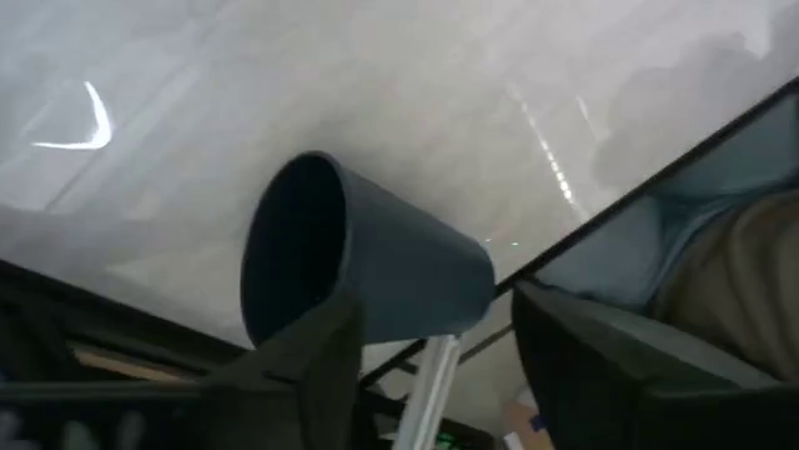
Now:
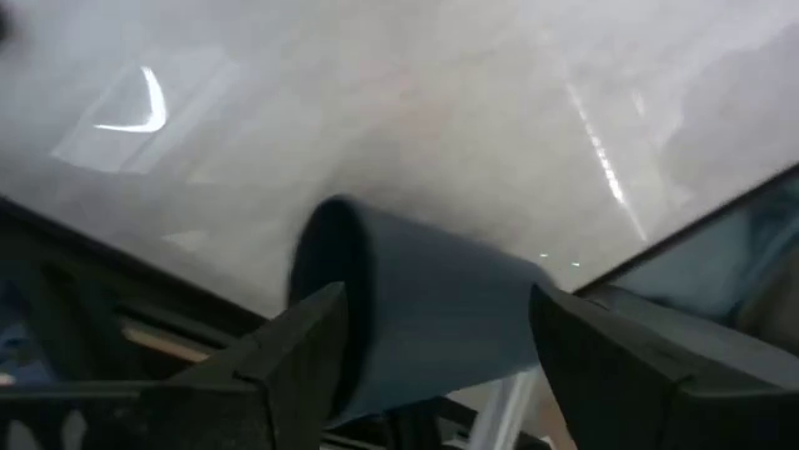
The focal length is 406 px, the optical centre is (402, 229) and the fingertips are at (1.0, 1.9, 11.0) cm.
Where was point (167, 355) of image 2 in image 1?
[119, 374]
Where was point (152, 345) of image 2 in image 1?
[103, 366]
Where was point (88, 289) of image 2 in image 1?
[37, 318]
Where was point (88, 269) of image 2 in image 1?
[36, 299]
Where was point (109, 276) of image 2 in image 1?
[56, 306]
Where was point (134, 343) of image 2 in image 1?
[85, 364]
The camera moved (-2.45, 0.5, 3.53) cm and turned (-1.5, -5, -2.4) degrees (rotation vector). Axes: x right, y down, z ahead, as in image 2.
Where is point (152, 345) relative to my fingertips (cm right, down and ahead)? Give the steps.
Match in image 1: (103, 366)
Lens distortion: small
With the camera's turn undone = (103, 366) rotated by (1.5, 5, 2.4) degrees = (152, 336)
Parallax in y = 336 - 345 = -9 px, too small to triangulate
Depth by eye ≈ 20.3 cm
Right of the camera ≈ -12.7 cm
Down from the camera ≈ 5.9 cm
From the fingertips = (right, down, depth) - fingertips = (-12.7, 5.9, 20.3) - (1.0, 1.9, 11.0) = (-13.7, 4.0, 9.3) cm
Would the fingertips close on that exact spot? no
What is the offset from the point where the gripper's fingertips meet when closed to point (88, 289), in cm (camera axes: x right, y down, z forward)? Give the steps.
Match in image 1: (37, 318)
Lens distortion: small
With the camera's turn undone = (37, 318) rotated by (1.5, 5, 2.4) degrees = (95, 288)
Parallax in x = 95 - 88 = 7 px, too small to triangulate
Depth by eye ≈ 17.8 cm
Right of the camera ≈ -14.0 cm
Down from the camera ≈ 2.7 cm
From the fingertips = (right, down, depth) - fingertips = (-14.0, 2.7, 17.8) - (1.0, 1.9, 11.0) = (-15.0, 0.8, 6.8) cm
Would the fingertips close on that exact spot? no
